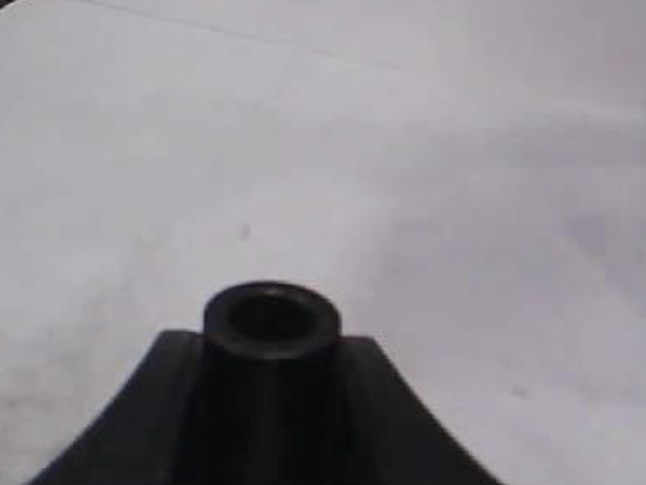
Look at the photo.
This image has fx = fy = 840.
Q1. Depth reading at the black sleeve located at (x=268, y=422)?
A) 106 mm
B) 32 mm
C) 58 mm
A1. A

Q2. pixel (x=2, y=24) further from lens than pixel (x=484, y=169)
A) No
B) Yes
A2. B

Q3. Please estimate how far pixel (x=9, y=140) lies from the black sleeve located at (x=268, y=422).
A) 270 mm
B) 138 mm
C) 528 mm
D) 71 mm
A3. C

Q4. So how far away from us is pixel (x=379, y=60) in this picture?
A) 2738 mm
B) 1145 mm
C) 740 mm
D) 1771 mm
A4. C

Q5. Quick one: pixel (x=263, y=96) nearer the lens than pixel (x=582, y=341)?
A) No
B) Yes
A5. A

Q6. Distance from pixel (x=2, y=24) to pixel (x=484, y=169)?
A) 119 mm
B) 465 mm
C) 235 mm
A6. B

